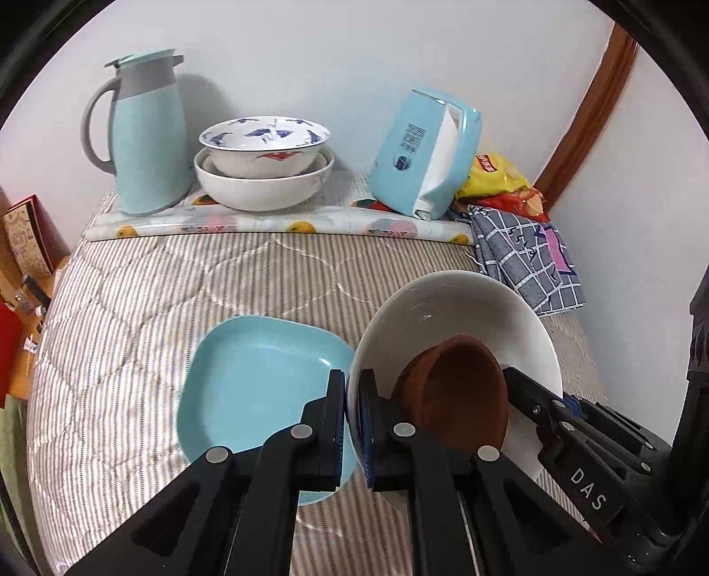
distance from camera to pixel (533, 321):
5.1 inches.
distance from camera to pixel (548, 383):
4.9 inches.
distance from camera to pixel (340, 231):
13.7 inches.
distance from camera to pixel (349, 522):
7.0 inches.
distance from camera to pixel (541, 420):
4.0 inches.
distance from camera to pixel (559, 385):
4.6 inches.
